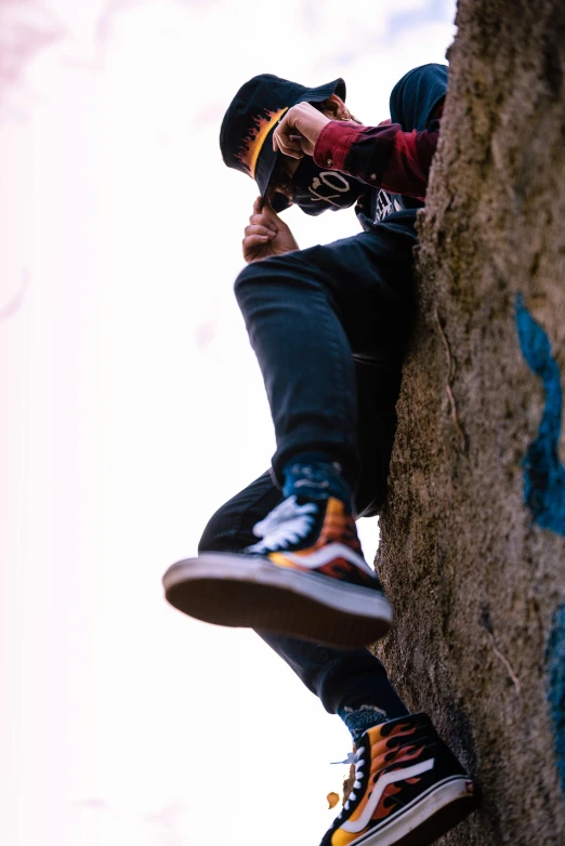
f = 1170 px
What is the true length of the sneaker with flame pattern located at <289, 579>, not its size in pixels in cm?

It measures roughly 27 centimetres.

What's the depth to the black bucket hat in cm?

About 231 centimetres from the camera.

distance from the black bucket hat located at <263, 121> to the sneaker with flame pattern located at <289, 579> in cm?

approx 120 centimetres

